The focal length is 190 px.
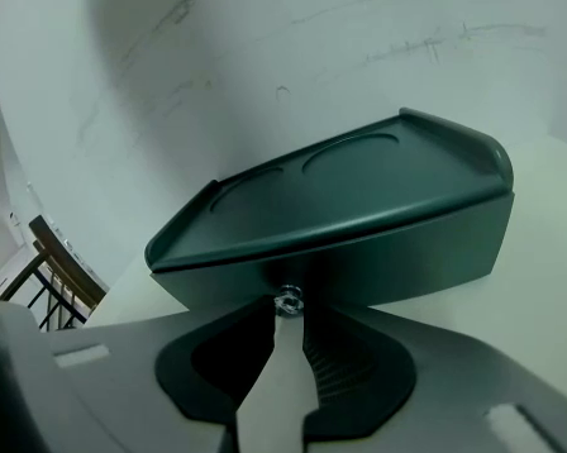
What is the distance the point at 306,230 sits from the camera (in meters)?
0.11

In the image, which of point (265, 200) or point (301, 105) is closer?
point (265, 200)

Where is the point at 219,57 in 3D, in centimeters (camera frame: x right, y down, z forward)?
(-7.0, -17.5, 15.2)

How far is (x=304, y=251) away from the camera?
110mm

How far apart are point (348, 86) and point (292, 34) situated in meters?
0.07

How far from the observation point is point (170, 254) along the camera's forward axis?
14.7 cm

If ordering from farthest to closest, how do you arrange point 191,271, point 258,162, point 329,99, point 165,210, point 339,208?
1. point 165,210
2. point 258,162
3. point 329,99
4. point 191,271
5. point 339,208

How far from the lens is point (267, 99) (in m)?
0.17

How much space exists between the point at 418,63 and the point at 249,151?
8.08 inches

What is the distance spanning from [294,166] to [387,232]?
0.357ft

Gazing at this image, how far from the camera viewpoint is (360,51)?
128 millimetres

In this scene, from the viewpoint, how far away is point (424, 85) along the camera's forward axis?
0.13 m

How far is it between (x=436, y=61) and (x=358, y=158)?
142mm

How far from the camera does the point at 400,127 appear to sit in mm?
139

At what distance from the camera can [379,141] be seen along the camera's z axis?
139 millimetres

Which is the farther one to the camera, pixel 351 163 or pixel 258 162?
pixel 258 162

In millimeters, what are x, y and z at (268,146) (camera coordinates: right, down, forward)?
(-17, -92, 206)
